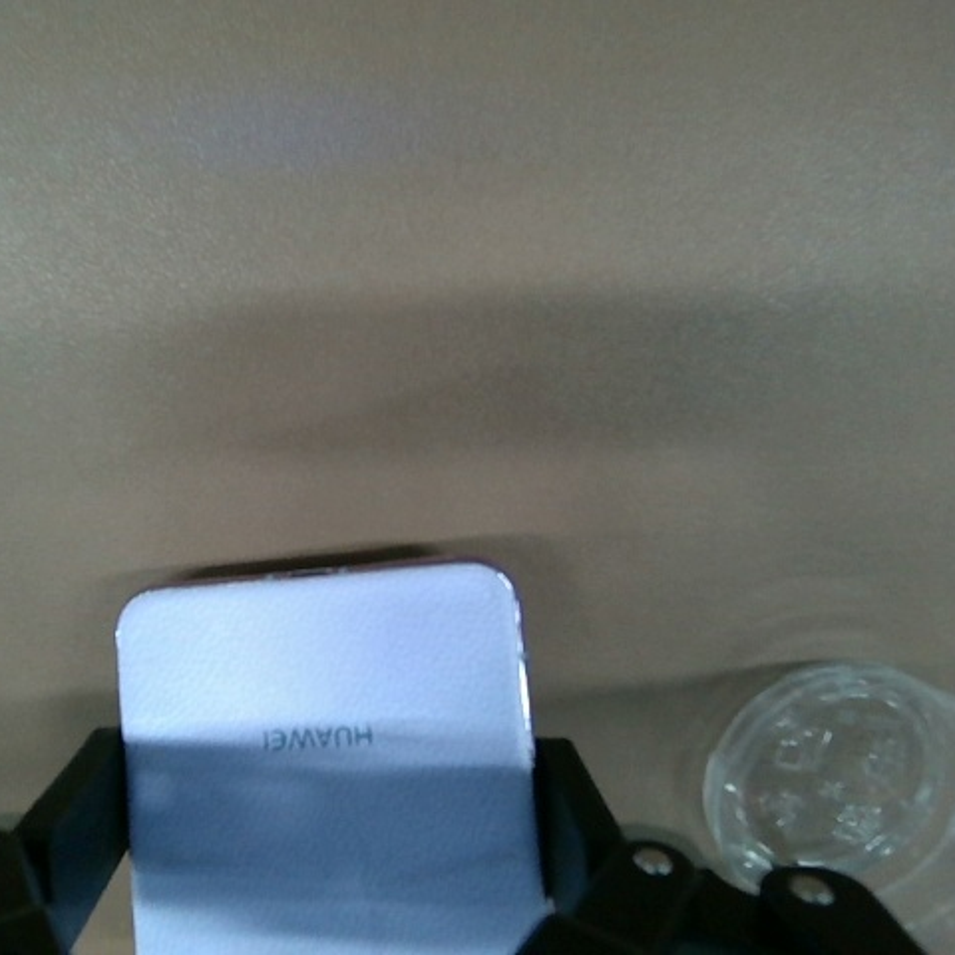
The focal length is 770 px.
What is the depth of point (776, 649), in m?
0.17
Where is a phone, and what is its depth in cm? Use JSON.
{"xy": [329, 735], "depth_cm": 13.9}
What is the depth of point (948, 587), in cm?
17.4
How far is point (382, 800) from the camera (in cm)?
13.7
